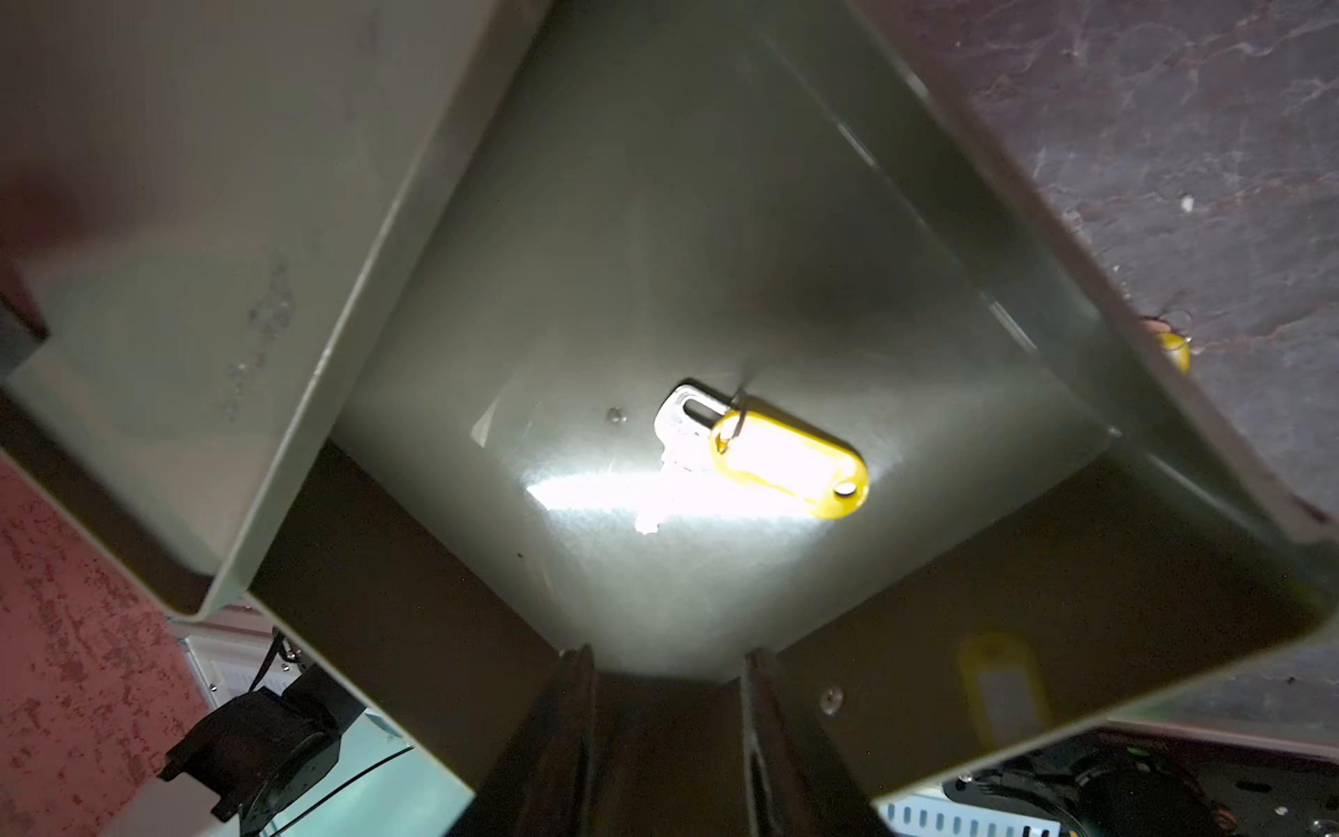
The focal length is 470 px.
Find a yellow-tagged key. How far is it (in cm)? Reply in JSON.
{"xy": [764, 451], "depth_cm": 14.1}
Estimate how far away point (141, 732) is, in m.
0.54
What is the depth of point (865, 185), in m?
0.11
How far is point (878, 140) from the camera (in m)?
0.11
